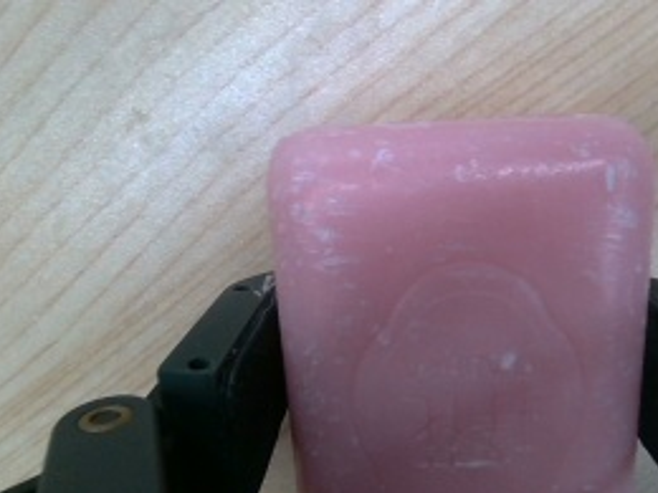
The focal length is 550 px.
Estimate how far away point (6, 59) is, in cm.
9.5
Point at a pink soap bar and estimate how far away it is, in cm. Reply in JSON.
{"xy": [464, 228], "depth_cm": 6.6}
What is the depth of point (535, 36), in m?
0.09
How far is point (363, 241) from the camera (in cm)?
6.6
